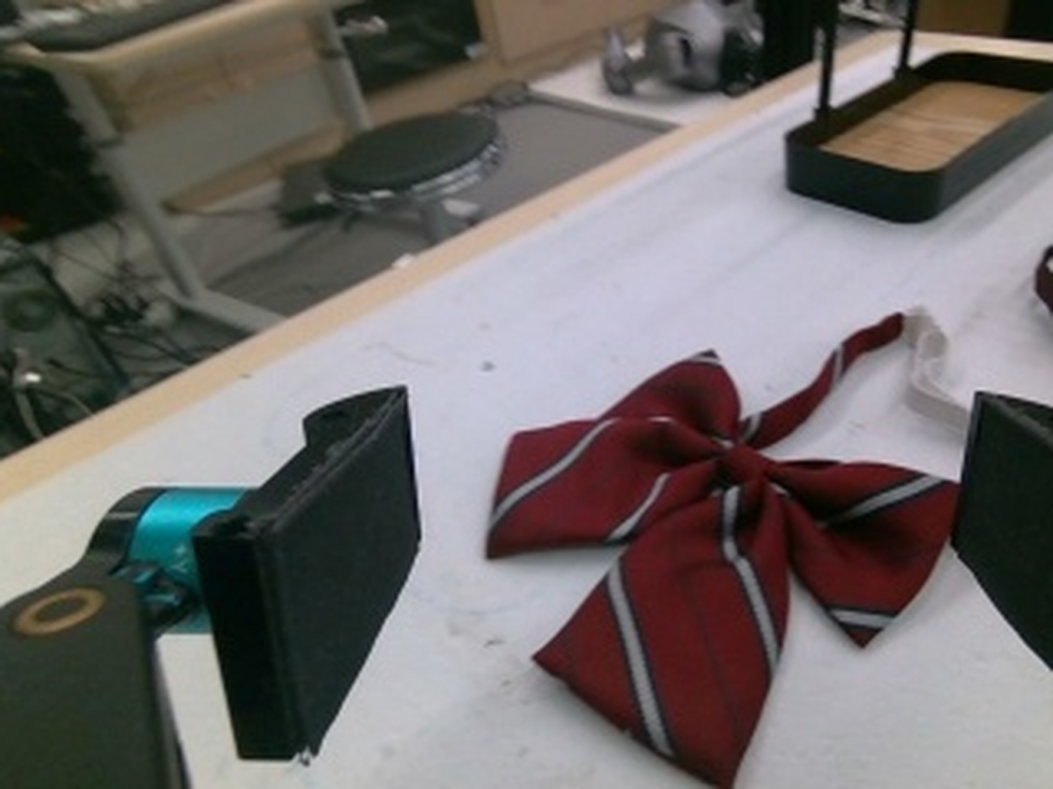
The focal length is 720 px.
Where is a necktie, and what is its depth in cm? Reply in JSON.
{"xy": [653, 478], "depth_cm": 25.2}
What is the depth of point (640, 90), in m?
2.494
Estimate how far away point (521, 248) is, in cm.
41.5
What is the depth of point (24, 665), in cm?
5.2
